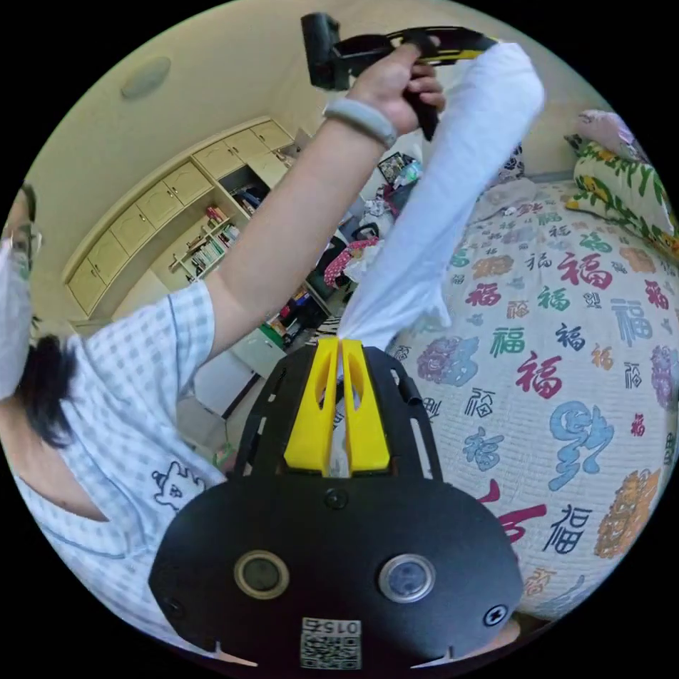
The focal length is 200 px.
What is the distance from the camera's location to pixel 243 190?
6.314 ft

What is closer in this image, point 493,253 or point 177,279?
point 493,253

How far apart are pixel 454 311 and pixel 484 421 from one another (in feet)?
1.210

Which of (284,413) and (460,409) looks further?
(460,409)

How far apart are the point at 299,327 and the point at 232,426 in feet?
5.243

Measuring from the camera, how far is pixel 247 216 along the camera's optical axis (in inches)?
72.98

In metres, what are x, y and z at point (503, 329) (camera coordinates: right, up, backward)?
(0.407, 0.026, -0.402)

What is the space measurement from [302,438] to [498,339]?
519 mm

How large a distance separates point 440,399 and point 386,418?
407 mm

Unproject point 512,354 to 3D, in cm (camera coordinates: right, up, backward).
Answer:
(38.3, -3.0, -34.6)

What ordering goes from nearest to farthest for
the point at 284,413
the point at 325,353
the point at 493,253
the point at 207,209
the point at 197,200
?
the point at 284,413 → the point at 325,353 → the point at 493,253 → the point at 197,200 → the point at 207,209

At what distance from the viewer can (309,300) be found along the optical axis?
7.521 feet

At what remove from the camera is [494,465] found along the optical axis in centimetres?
23.4

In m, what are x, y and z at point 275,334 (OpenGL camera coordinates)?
(-0.771, 0.058, -2.351)

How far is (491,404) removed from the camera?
0.313 meters

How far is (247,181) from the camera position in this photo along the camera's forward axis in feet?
6.316

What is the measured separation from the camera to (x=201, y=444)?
1.503 meters

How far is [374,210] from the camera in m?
1.716

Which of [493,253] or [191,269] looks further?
[191,269]

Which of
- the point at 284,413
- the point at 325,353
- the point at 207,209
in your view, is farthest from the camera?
the point at 207,209

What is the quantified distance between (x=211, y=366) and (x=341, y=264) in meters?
2.071

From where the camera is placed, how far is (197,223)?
6.390 ft

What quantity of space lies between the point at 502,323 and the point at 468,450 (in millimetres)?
329
